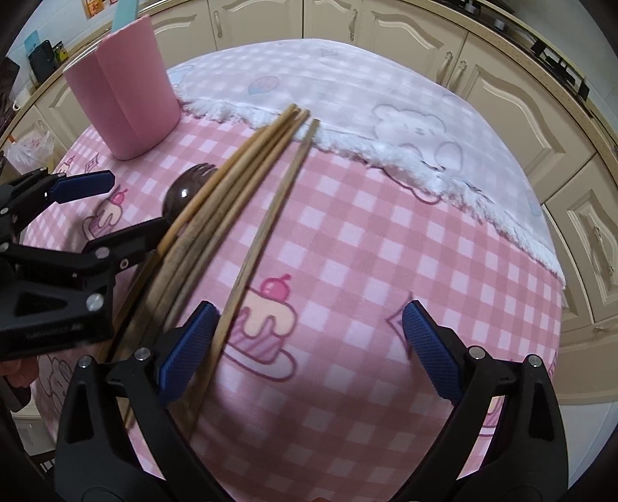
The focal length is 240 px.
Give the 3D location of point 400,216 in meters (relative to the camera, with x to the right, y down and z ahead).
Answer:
(0.054, -0.013, 0.137)

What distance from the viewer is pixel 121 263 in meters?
0.08

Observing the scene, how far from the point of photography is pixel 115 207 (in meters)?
0.14

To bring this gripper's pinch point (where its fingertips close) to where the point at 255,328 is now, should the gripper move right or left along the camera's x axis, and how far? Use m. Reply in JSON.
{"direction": "left", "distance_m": 0.029}

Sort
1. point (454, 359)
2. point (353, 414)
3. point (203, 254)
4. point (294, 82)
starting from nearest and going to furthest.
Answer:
point (454, 359) → point (353, 414) → point (203, 254) → point (294, 82)

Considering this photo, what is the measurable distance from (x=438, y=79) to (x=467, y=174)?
0.57 m

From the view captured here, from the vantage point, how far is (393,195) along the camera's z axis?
143 millimetres

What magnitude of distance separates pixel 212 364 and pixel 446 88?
29.41 inches

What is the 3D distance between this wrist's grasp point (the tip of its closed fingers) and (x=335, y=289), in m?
0.02

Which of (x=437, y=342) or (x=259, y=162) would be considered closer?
(x=437, y=342)

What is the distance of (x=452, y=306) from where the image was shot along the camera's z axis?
115 millimetres

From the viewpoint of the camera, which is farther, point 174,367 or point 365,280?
point 365,280

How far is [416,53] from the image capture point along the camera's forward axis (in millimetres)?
495

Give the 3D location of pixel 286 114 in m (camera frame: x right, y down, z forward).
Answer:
(-0.018, -0.090, 0.156)

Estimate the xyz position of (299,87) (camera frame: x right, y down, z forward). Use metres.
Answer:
(-0.011, -0.137, 0.187)

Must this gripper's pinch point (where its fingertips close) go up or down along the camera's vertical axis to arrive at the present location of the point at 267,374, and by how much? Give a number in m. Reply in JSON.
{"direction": "down", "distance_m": 0.030}

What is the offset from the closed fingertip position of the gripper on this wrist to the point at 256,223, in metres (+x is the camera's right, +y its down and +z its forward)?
(-0.032, -0.045, 0.005)

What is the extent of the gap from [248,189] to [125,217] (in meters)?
0.10

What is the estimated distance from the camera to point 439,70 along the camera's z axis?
46.5 centimetres

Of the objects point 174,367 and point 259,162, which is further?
point 259,162

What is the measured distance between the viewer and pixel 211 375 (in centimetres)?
9.9

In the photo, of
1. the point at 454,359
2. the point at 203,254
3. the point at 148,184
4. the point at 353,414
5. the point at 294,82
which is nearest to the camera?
the point at 454,359

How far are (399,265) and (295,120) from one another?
0.12m

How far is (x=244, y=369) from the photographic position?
0.10 meters

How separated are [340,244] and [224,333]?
0.08 m

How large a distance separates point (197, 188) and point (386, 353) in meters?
0.14

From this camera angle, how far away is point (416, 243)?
13.1 cm
